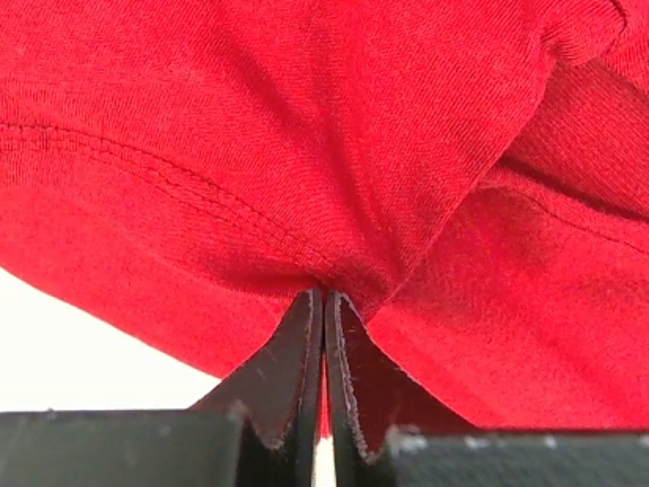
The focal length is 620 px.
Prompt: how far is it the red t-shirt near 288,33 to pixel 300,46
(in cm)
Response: ~0.4 cm

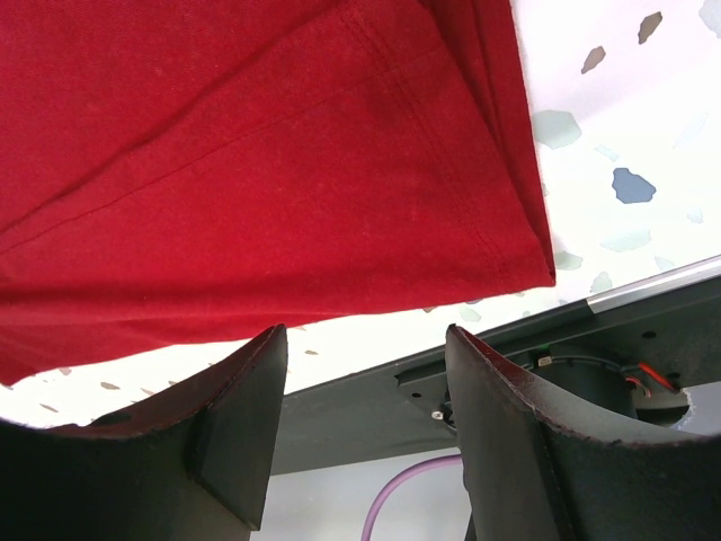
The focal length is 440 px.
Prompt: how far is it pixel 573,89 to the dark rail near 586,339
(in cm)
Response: ~13.3 cm

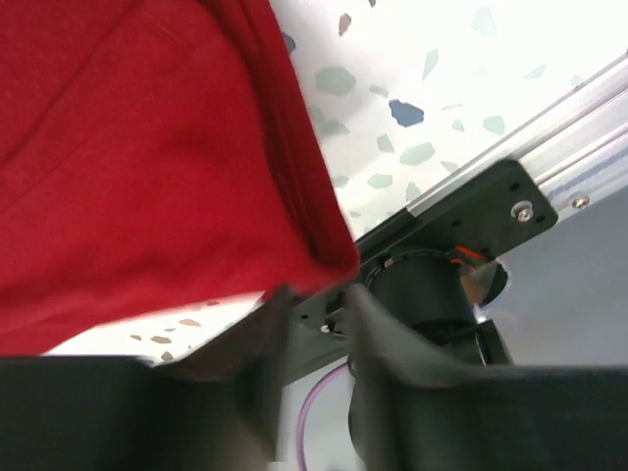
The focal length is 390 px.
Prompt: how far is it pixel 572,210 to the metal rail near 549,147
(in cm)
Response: ~5.8 cm

